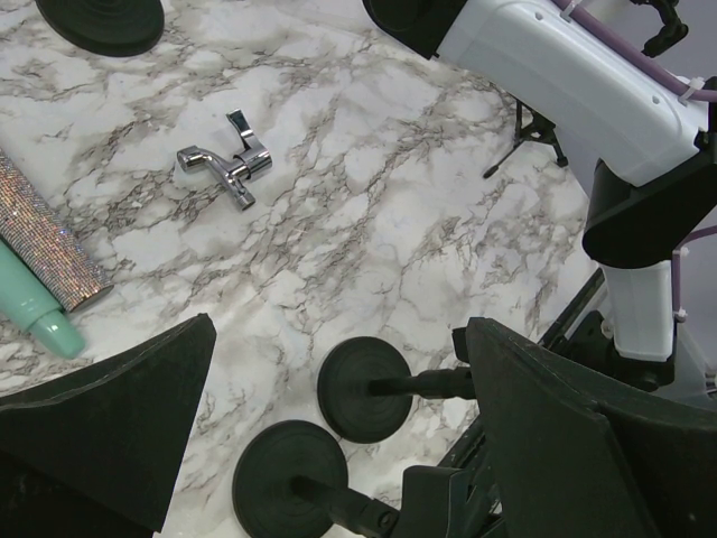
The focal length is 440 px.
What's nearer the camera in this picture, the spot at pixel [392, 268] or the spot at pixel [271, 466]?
Going with the spot at pixel [271, 466].
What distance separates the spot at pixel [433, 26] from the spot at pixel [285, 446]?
It comes to 35.9 cm.
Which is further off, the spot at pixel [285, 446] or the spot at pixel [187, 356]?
The spot at pixel [285, 446] is more distant.
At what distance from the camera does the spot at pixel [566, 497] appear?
Approximately 8.0 cm.
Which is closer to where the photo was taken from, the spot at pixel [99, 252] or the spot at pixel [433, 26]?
The nearer one is the spot at pixel [433, 26].
